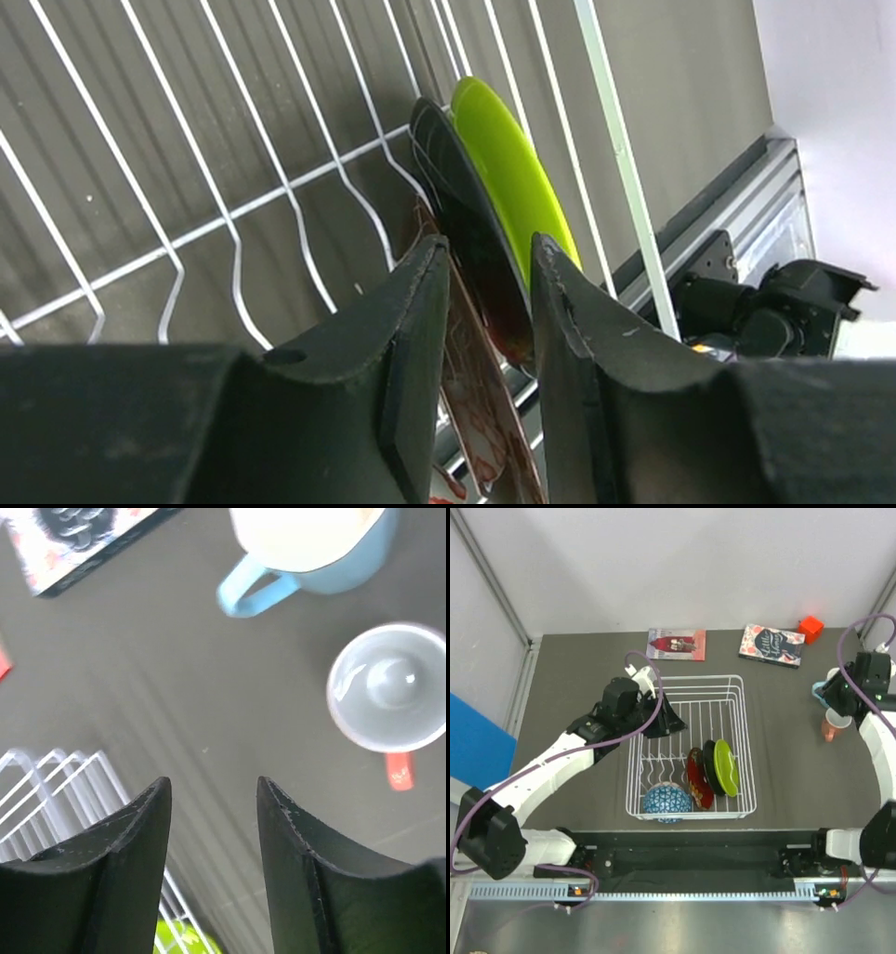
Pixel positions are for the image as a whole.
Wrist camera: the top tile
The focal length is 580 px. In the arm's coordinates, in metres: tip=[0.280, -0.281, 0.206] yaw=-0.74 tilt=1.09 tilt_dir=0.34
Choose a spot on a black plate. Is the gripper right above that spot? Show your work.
Black plate: at (454, 187)
Spot straight below the gripper: (243, 221)
Gap right in the image: about 0.050 m
Gap up in the image: about 0.016 m
Image right, in the arm's axes = (cos(yaw), sin(yaw)) = (cos(-0.74), sin(-0.74)) = (0.738, -0.674)
Image up, in the arm's axes = (-sin(yaw), cos(yaw)) = (0.674, 0.738)
Move = gap right * image right + gap up * image up = 0.050 * (0.738, -0.674) + 0.016 * (0.674, 0.738) = (0.048, -0.022) m
Target = tip + move = (0.280, -0.281) + (0.048, -0.022) = (0.328, -0.303) m
Length of the move = sqrt(0.048^2 + (-0.022)^2) = 0.053 m
Lined up (within 0.02 m)? 0.053 >= 0.02, so no
